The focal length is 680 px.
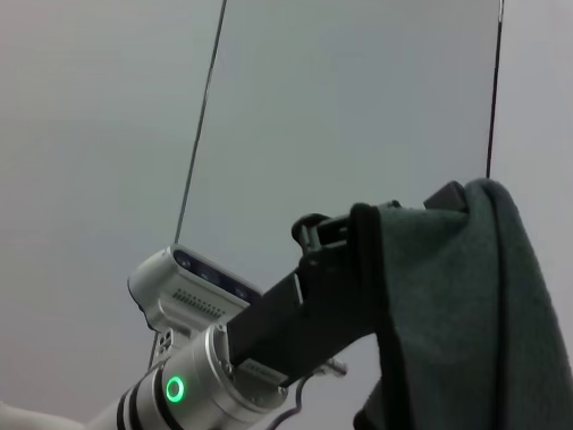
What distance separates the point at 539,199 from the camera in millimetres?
868

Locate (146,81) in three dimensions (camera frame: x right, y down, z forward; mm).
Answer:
(-185, -177, 902)

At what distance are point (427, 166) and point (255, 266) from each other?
0.915 feet

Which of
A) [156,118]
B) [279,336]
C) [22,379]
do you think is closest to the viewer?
[279,336]

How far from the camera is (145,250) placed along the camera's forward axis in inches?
33.31

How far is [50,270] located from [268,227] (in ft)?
0.89

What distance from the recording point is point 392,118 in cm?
95.4

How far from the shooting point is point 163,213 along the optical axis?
2.825ft

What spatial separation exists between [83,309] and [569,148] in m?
0.61

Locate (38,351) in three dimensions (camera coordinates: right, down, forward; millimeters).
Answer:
(-286, 156, 793)

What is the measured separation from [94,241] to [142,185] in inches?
3.58

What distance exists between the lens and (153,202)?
0.86m

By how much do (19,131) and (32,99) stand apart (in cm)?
4.6

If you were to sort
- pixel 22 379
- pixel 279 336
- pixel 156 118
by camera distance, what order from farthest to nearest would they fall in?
pixel 156 118, pixel 22 379, pixel 279 336

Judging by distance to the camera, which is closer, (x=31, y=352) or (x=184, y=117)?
(x=31, y=352)

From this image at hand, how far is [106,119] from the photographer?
880 millimetres

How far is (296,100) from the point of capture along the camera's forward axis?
3.059 feet

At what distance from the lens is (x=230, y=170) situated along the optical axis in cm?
89.2

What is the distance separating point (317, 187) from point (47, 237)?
0.34 m

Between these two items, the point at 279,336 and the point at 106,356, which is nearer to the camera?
the point at 279,336

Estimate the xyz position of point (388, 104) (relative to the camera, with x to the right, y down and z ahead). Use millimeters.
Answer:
(142, -153, 958)

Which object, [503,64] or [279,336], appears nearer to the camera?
[279,336]

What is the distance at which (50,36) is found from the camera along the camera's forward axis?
0.90 m
